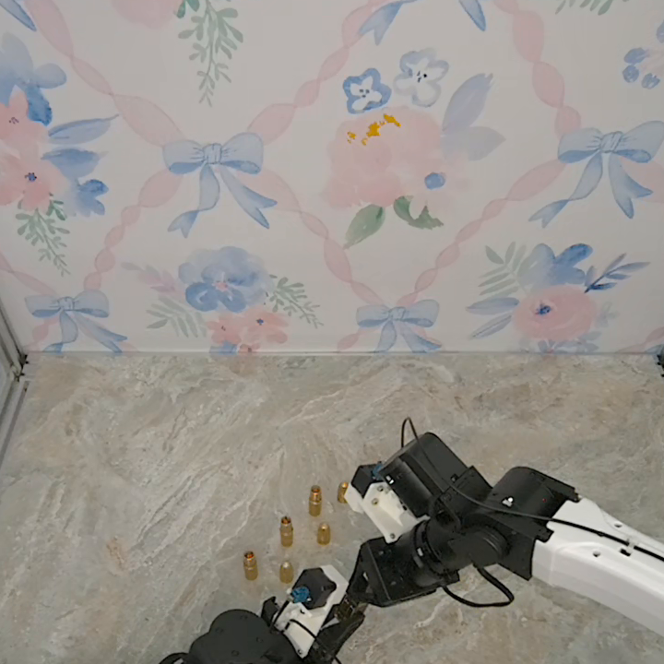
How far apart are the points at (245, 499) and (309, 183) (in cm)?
48.1
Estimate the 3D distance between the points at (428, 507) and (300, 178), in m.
0.60
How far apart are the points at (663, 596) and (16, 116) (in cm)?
94.8
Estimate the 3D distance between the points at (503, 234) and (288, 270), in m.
0.35
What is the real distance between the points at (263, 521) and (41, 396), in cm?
46.5
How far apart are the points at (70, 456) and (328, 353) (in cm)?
48.0
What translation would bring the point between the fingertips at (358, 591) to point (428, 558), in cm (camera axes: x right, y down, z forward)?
5.7, -6.1, -12.1
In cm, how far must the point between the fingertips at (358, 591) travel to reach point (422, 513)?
18.4
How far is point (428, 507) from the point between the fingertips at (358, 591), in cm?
21.3
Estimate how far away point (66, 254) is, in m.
1.10
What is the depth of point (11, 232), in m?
1.07
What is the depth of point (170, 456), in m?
1.10
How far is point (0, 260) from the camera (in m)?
1.11
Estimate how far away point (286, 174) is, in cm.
100.2
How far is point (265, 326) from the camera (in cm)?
122.2
